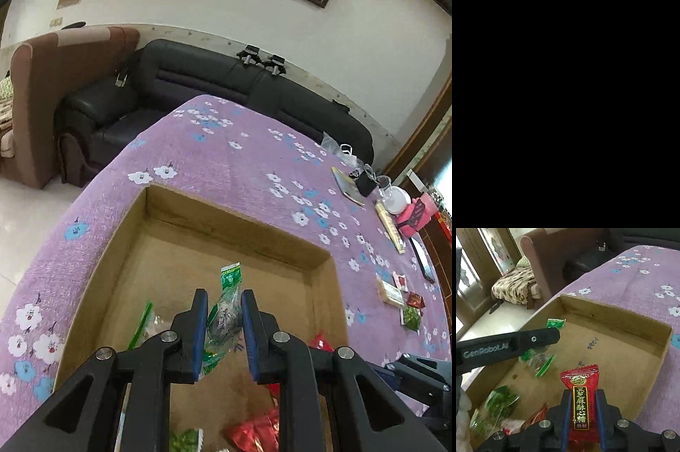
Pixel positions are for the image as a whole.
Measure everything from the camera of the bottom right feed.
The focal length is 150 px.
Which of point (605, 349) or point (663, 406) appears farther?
point (605, 349)

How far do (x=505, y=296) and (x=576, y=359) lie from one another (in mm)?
2152

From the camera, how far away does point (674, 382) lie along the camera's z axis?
0.470ft

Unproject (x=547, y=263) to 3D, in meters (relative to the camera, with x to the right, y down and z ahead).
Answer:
(-0.182, -0.635, 1.155)

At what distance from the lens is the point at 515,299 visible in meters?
1.835

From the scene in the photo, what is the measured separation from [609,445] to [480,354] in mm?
86

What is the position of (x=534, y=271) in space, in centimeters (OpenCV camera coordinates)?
(-30.4, -60.6, 123.5)

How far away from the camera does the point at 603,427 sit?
0.071 meters

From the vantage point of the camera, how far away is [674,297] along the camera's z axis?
0.235 m

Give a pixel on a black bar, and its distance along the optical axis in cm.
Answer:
[505, 347], 8.9 cm

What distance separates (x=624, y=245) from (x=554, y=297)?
50.00 inches

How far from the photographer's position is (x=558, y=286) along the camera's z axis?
1.343 meters

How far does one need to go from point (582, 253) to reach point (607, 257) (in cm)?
24.4

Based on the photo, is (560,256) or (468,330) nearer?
(560,256)

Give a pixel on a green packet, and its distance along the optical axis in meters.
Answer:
(555, 323), 0.185 meters

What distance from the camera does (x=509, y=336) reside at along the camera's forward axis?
0.092 m

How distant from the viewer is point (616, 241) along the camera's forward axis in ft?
3.965

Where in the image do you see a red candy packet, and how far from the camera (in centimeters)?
[581,402], 10.5 centimeters

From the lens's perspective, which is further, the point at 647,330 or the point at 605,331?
the point at 605,331

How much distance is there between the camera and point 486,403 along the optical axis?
168mm
